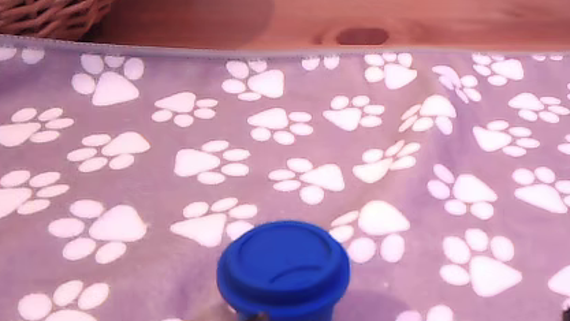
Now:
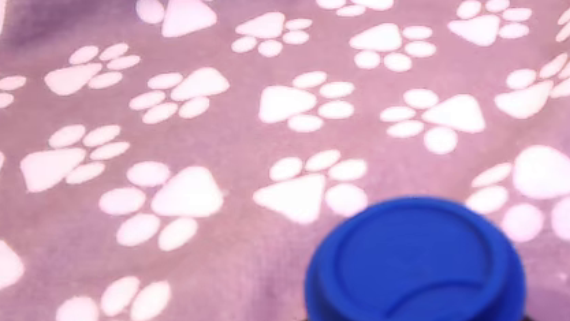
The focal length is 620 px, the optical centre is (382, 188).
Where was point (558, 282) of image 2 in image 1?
[382, 287]
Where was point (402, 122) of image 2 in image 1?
[285, 180]
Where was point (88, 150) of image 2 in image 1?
[34, 190]
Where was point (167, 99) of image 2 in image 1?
[98, 154]
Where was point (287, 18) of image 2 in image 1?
[198, 98]
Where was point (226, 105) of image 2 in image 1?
[147, 161]
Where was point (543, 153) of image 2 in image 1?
[380, 206]
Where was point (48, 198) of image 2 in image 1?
[4, 224]
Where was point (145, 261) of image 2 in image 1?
[86, 270]
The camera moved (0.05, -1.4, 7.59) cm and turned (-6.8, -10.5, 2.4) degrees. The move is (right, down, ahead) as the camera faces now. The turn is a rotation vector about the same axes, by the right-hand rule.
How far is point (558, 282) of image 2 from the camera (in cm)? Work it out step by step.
In image 1: (382, 287)
Lens distortion: small
Corrected for the turn = (382, 287) rotated by (6.8, 10.5, -2.4) degrees = (499, 211)
Parallax in y = 211 - 282 = -71 px
Pixels from centre = 211 - 188 = 23 px
Depth = (focal length * move down - pixels from centre * move ahead) / parallax = (620 * (-1.4) - 23 * 7.59) / (-71) = (-868 - 174.57) / (-71) = -1042.57 / (-71) = 14.7 cm
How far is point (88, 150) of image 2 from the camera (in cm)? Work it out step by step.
In image 1: (34, 190)
Lens distortion: small
Corrected for the turn = (34, 190) rotated by (6.8, 10.5, -2.4) degrees = (168, 130)
Parallax in x = 168 - 88 = 80 px
Pixels from centre = 168 - 382 = -214 px
Depth = (focal length * move right - pixels from centre * move ahead) / parallax = (620 * 0.05 - (-214) * 7.59) / 80 = (31 - (-1624.26)) / 80 = 1655.26 / 80 = 20.7 cm
